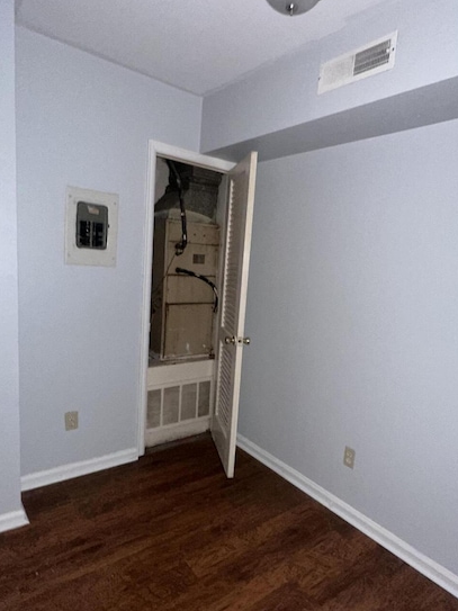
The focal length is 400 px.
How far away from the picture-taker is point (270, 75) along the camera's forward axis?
215 cm

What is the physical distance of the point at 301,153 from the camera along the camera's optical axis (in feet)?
8.21

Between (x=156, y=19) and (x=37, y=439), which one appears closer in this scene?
(x=156, y=19)

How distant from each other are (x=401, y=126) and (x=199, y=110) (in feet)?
4.52

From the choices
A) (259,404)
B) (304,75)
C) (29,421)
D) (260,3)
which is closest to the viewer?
(260,3)

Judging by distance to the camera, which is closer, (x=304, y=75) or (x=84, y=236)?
(x=304, y=75)

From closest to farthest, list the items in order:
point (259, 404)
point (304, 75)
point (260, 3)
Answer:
1. point (260, 3)
2. point (304, 75)
3. point (259, 404)

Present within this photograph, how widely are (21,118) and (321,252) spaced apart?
1.74 metres

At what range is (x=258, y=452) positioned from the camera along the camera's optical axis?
285cm

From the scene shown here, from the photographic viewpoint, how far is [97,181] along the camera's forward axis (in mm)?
2330

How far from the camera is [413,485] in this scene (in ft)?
6.17

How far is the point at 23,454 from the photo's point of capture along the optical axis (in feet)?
7.51

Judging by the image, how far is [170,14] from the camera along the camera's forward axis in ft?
5.79

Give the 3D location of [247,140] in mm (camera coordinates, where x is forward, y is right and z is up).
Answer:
(2336, 112, 959)

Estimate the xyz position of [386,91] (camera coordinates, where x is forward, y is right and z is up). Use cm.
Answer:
(158, 64, 85)

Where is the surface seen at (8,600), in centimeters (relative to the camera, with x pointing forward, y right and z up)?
(159, -88, -118)

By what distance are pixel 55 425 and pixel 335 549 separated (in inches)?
67.2

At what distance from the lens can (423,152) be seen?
6.07 ft

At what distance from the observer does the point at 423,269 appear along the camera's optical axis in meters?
1.85

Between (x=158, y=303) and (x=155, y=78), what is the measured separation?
4.91 ft

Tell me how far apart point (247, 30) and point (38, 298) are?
1.70 meters

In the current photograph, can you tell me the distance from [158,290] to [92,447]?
3.91 feet

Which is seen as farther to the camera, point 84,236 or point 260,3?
point 84,236
